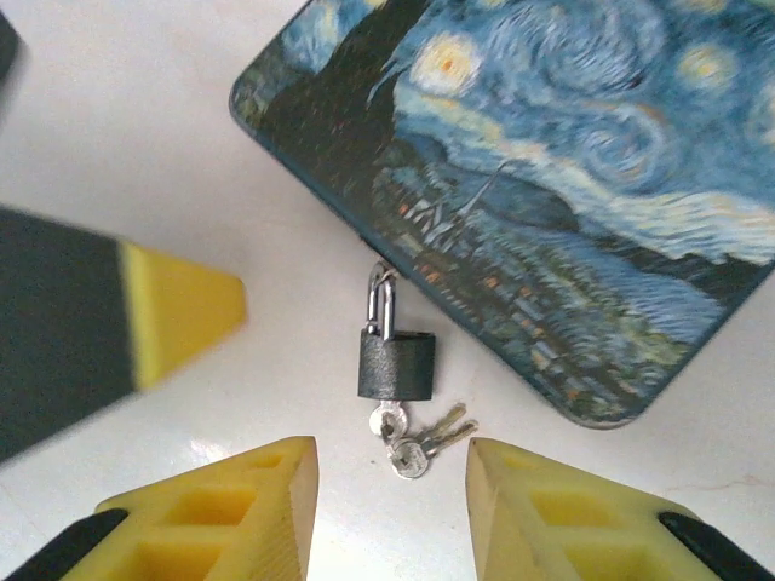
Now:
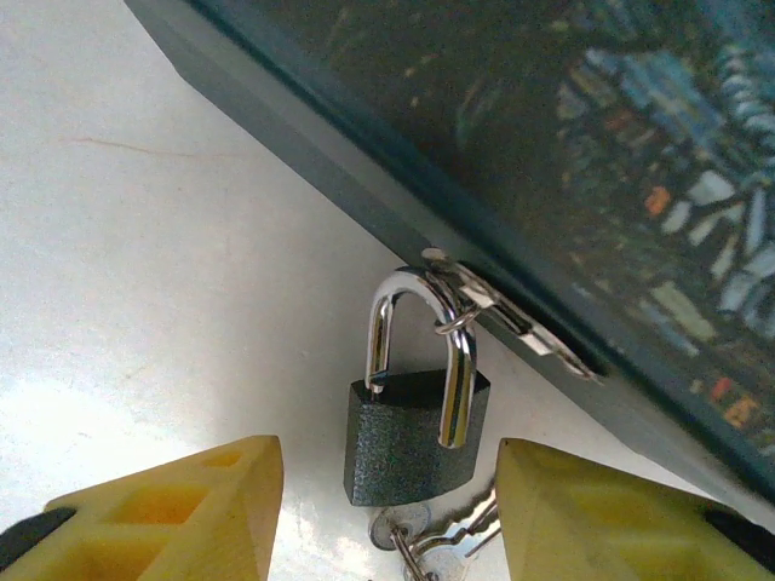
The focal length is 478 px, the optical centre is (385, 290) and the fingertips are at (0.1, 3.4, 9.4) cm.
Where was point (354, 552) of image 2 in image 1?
[357, 437]
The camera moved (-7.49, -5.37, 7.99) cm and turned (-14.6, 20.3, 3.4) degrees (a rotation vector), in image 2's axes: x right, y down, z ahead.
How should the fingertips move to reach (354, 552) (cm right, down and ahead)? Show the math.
Match in image 1: (357, 437)
Lens distortion: small
Corrected for the turn = (357, 437) rotated by (14.6, -20.3, -3.4) degrees = (186, 323)
Disparity in y = 323 - 552 = -229 px
Pixels from centre = 323 - 290 = 33 px
Depth = (focal length × move down - pixels from centre × move ahead) / disparity = (478 × (-5.37) - 33 × 7.99) / (-229) = (-2566.86 - 263.67) / (-229) = -2830.53 / (-229) = 12.4 cm
Right of the camera = (x - centre x) × depth / focal length = (354 - 385) × 12.4 / 478 = -0.8 cm
Down from the camera = (y - centre y) × depth / focal length = (552 - 290) × 12.4 / 478 = 6.8 cm
Offset = (right, down, depth) - fingertips = (-0.8, 6.8, 12.4) - (0.1, 3.4, 9.4) = (-0.9, 3.4, 3.0) cm
Between the fingers? no
